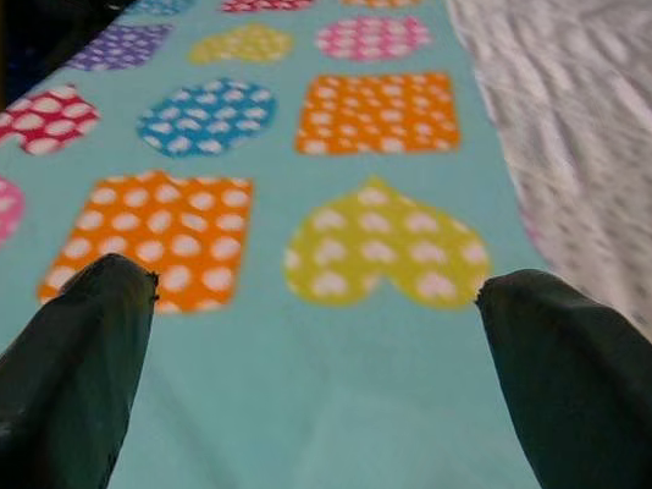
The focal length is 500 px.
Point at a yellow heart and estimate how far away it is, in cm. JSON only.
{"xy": [373, 234], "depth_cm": 33.2}
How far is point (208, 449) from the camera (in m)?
0.233
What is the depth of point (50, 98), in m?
0.526
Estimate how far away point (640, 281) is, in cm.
29.1
